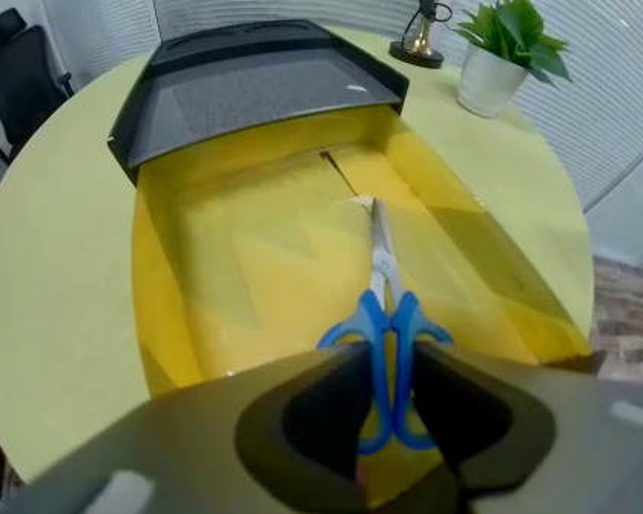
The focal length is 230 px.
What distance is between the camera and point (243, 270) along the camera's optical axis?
15.3 cm

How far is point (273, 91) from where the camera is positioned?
6.14 inches

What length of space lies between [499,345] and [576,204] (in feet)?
0.836

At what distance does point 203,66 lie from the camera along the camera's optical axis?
0.608 ft

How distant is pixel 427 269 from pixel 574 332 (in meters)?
0.103

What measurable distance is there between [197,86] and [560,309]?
0.312m

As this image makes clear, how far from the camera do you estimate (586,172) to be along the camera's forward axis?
549 millimetres

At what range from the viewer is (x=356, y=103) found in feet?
0.477

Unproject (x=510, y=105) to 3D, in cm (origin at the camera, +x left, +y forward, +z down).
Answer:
(-36.7, 30.3, -30.7)

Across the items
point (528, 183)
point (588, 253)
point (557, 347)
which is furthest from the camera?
point (528, 183)

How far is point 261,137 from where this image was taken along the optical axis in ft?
0.527

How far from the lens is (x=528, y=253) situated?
0.156 meters

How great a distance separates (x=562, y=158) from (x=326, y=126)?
1.086 m

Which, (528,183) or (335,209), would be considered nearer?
(335,209)

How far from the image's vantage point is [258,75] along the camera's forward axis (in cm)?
17.1

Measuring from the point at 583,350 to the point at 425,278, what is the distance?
0.366 feet

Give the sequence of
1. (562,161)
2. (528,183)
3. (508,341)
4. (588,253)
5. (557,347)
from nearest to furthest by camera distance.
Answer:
1. (557,347)
2. (508,341)
3. (588,253)
4. (528,183)
5. (562,161)

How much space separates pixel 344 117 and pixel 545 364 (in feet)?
0.812

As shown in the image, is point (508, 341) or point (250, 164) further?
point (250, 164)

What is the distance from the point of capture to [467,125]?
24.9 centimetres

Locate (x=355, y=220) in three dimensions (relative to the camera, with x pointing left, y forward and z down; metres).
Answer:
(-0.024, 0.167, -0.027)

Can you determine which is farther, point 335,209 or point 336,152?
point 336,152

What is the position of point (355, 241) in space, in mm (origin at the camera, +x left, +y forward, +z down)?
(-23, 159, -10)
